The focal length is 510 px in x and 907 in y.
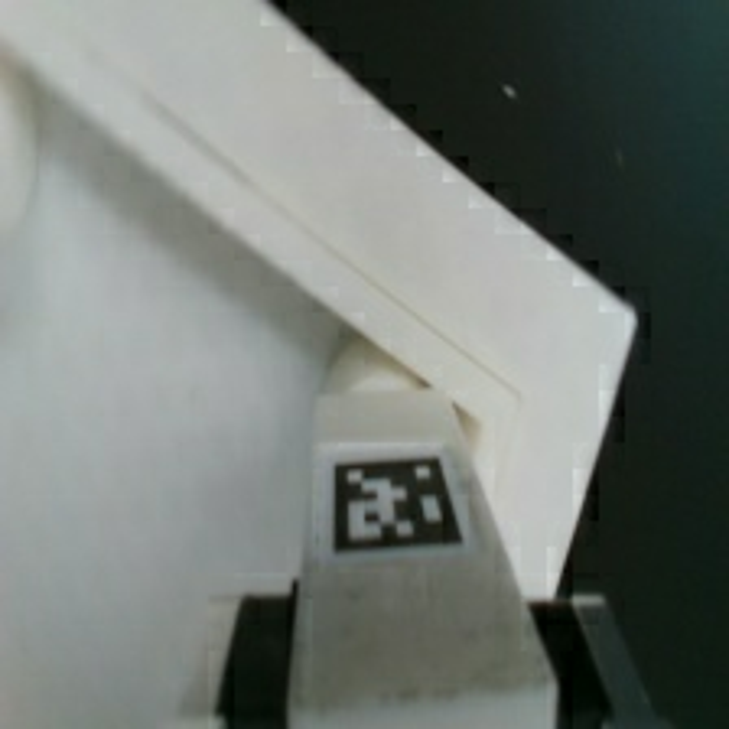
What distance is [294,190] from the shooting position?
11.3cm

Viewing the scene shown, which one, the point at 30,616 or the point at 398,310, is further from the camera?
the point at 30,616

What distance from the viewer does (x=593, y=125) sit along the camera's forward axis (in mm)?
141

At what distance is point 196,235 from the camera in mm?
138

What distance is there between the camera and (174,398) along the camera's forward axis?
0.144 metres

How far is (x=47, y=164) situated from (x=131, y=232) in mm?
23

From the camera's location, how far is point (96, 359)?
0.142 m

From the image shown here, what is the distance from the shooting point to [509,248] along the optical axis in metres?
0.117

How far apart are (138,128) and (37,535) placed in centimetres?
8.2

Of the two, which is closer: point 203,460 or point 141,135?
point 141,135

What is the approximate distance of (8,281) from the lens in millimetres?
138

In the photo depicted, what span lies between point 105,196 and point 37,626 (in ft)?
0.248

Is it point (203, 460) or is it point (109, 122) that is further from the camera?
point (203, 460)

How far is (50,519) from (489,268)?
12.8 centimetres

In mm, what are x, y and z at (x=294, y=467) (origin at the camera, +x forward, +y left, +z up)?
(147, 22, -18)

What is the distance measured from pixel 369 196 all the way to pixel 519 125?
51 mm

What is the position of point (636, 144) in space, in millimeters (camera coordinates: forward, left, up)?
(142, -73, 33)

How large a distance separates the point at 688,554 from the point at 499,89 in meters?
0.099

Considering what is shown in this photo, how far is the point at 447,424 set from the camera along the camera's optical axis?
0.316 ft

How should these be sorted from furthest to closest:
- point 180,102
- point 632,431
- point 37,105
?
1. point 632,431
2. point 37,105
3. point 180,102

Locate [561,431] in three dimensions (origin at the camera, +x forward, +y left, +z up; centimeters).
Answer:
(12.2, -4.5, -1.0)

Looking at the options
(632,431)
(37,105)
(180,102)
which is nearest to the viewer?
(180,102)

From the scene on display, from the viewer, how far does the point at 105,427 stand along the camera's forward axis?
5.69 inches
